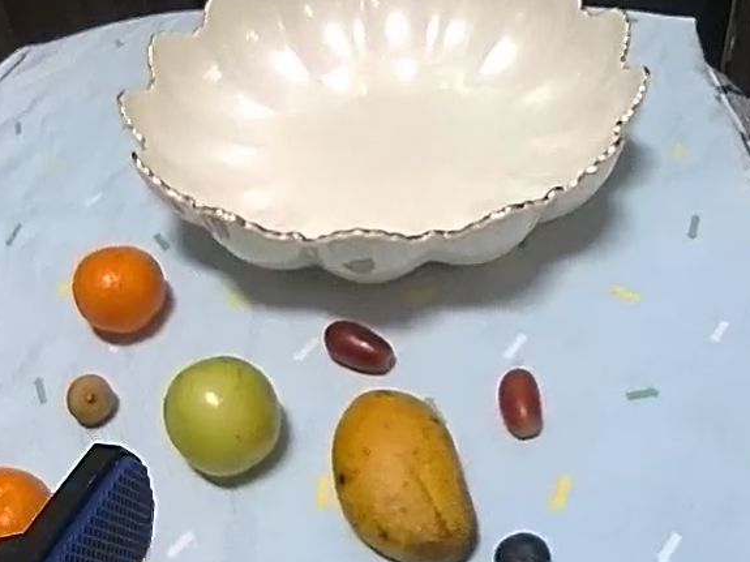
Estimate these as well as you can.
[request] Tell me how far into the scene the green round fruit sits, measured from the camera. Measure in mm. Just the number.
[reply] 297
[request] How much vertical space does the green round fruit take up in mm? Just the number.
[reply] 40
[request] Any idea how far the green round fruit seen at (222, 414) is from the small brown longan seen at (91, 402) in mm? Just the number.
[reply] 79
